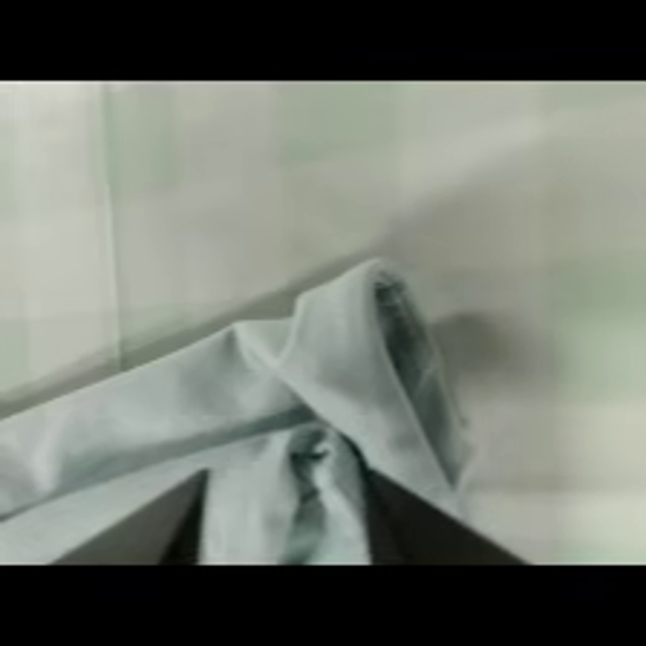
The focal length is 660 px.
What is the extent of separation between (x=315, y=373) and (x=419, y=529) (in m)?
0.064

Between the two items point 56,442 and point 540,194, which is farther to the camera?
point 56,442

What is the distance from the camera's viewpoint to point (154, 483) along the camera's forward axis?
0.795 feet

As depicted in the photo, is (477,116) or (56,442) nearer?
(477,116)

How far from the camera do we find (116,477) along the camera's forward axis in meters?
0.250

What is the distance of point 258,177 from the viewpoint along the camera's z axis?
0.207 meters

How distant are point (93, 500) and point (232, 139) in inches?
5.65

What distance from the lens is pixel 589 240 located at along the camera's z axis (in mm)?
168

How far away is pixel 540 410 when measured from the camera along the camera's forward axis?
17.6cm

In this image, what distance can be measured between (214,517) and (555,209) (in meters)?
0.144

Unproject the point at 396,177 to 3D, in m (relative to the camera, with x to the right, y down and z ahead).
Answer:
(0.033, -0.052, 0.188)

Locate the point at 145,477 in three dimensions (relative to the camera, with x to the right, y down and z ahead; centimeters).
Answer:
(-5.0, 4.3, 24.4)

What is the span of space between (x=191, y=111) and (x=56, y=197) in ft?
0.210

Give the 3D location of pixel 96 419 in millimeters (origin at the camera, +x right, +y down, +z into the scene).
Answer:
(-68, 22, 246)

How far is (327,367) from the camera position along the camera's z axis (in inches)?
7.82

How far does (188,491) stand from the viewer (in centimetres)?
17.4

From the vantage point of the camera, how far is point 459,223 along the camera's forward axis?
182mm

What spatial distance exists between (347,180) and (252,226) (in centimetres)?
3.4

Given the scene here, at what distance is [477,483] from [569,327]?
0.049 metres

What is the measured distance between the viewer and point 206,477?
0.616ft
